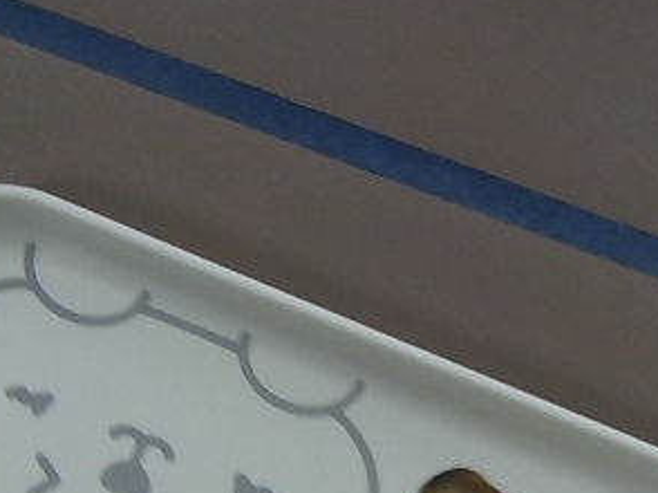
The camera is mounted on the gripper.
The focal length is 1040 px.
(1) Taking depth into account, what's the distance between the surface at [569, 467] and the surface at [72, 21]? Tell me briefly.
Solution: Estimated: 16.3 cm.
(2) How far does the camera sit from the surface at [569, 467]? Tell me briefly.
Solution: 23.8 cm from the camera.
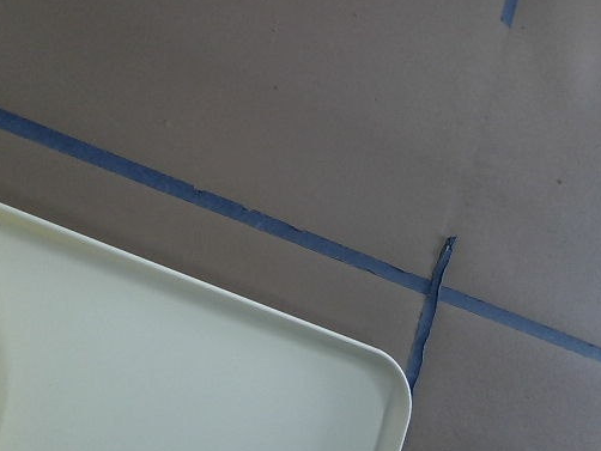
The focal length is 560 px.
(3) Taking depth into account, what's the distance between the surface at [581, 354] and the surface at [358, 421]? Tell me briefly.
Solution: Estimated: 18.1 cm.
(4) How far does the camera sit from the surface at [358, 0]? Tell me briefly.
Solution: 37.1 cm from the camera.
